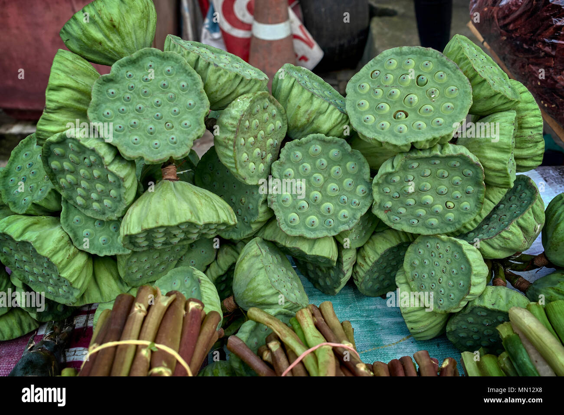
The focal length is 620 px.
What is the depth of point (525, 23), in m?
0.771
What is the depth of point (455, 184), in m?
0.591
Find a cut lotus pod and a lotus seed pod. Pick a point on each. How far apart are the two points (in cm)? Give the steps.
Cut lotus pod: pixel (408, 98), depth ≈ 57.5 cm
Lotus seed pod: pixel (151, 106), depth ≈ 55.2 cm
Gap across the image ≈ 23.6 cm
Depth gap = 57.5 − 55.2 = 2.3 cm
Straight-line distance = √(gap across the image² + depth gap²) = √(23.6² + 2.3²) = 23.7 cm
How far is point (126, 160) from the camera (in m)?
0.553
